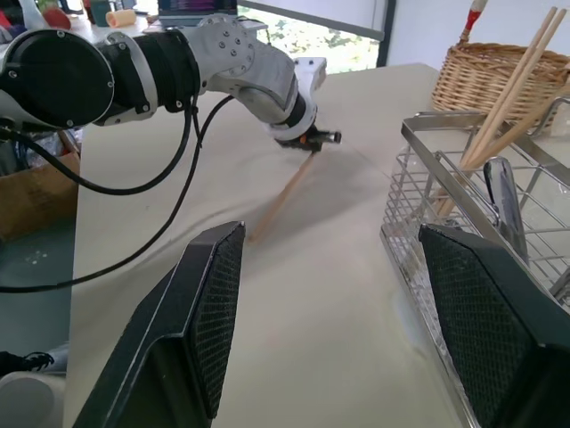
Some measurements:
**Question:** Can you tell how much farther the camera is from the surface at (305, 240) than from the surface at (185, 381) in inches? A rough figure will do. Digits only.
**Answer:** 13

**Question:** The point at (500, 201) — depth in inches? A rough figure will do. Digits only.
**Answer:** 8

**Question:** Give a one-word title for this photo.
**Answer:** Robotics

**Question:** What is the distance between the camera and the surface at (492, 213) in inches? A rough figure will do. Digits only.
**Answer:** 8

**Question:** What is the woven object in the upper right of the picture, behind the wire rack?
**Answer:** A wicker basket

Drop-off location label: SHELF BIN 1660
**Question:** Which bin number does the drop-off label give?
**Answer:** The label gives bin number 1660.

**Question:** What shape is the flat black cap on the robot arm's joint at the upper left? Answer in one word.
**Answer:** Round

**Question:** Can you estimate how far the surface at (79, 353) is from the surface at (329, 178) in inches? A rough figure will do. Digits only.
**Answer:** 13

